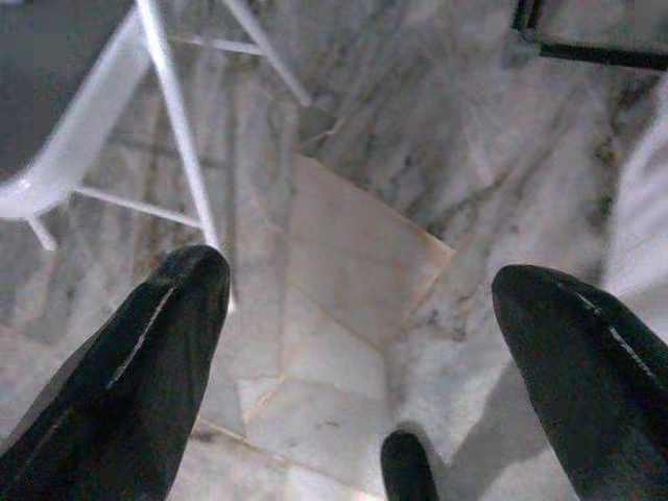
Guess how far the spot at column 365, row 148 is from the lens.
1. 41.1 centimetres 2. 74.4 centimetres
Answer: 2
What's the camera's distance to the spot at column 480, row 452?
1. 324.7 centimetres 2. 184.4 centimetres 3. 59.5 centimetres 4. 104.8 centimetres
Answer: 3
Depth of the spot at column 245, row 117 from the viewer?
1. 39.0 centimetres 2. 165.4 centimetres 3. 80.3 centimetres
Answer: 3
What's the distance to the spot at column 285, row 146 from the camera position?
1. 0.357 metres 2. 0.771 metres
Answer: 2
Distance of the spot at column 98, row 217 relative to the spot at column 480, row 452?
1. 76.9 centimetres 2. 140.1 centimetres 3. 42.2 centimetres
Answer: 1
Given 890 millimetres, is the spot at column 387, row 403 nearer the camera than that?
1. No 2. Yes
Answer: 2
